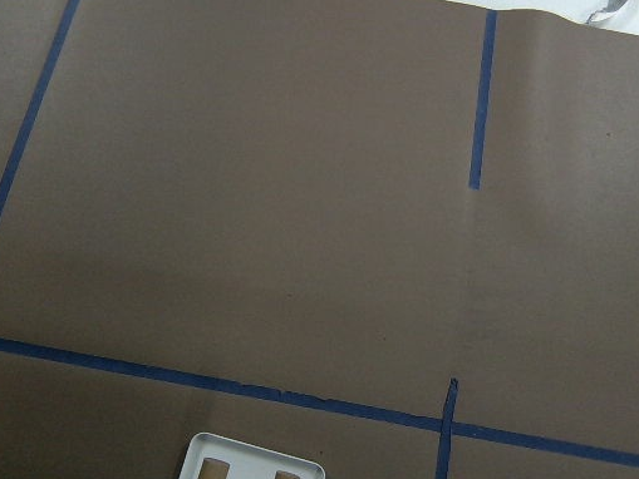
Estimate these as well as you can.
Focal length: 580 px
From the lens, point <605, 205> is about 52 cm away.
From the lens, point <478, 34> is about 57 cm away.
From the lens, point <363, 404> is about 47 cm away.
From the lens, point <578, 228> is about 51 cm away.
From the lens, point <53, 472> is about 45 cm away.
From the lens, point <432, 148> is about 53 cm away.
